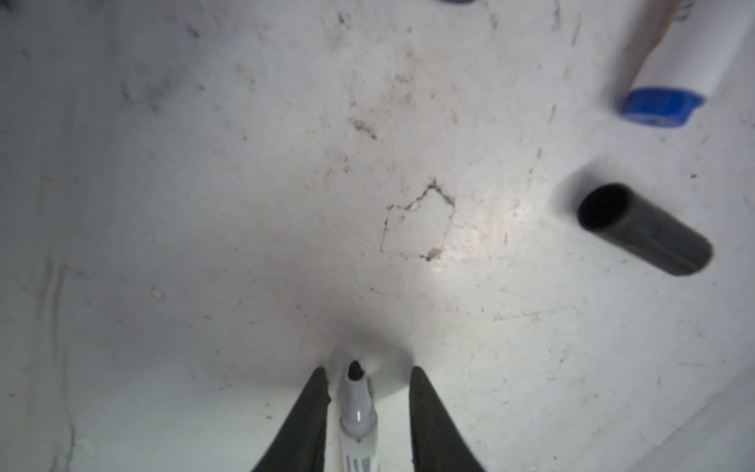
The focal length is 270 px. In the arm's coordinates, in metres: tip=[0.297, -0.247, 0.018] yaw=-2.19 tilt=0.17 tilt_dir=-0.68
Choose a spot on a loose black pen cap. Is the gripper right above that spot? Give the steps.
Loose black pen cap: at (645, 229)
Spot straight below the gripper: (368, 386)
Error right in the picture ≈ 0.073 m
Error up in the picture ≈ 0.057 m
Picture right, in the arm's axes = (cos(yaw), sin(yaw)) = (cos(-2.19), sin(-2.19)) = (-0.580, -0.814)
Picture up, in the arm's axes = (-sin(yaw), cos(yaw)) = (0.814, -0.580)
Move = error right × picture right + error up × picture up = 0.073 × (-0.580, -0.814) + 0.057 × (0.814, -0.580) = (0.004, -0.092) m
Target = tip + move = (0.297, -0.247) + (0.004, -0.092) = (0.301, -0.339) m
Length of the move = √(0.004² + (-0.092)²) = 0.092 m
Lined up (within 0.02 m)? 0.092 ≥ 0.02, so no
